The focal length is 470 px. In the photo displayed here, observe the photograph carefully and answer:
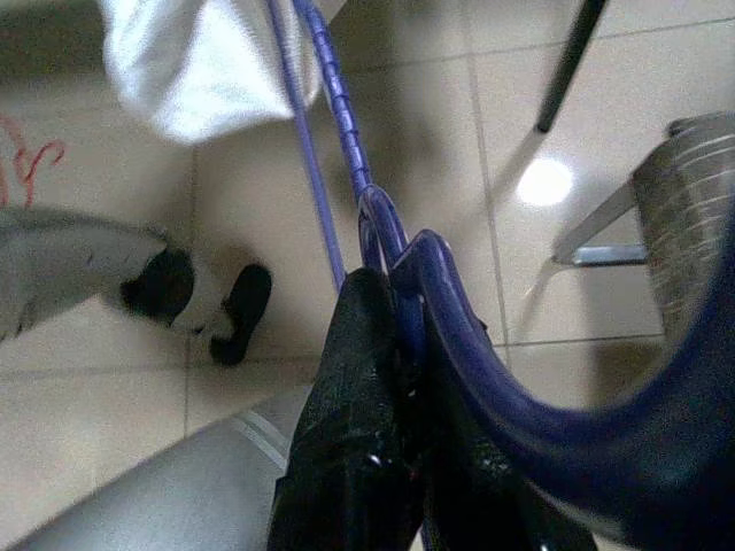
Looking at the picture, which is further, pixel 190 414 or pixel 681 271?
pixel 190 414

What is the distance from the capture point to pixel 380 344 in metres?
0.07

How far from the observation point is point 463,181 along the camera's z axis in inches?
30.44

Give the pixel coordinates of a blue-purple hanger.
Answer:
[345,148]

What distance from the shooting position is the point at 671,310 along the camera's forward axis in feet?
1.23

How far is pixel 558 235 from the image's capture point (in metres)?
0.73

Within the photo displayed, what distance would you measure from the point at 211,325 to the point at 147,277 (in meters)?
0.24

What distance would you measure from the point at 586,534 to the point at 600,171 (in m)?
0.79

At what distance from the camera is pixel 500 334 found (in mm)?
719

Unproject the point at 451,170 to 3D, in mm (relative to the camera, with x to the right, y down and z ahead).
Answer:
(148, -173, 780)

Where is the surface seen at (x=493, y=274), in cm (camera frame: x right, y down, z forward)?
(20.6, 0.4, 73.7)

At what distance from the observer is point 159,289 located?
1.533 ft

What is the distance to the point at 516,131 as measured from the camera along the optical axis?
775 millimetres

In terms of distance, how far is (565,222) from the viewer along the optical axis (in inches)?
28.87

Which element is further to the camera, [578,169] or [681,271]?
[578,169]

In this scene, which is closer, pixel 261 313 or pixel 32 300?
pixel 32 300

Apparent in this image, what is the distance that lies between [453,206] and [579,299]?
24.6 centimetres
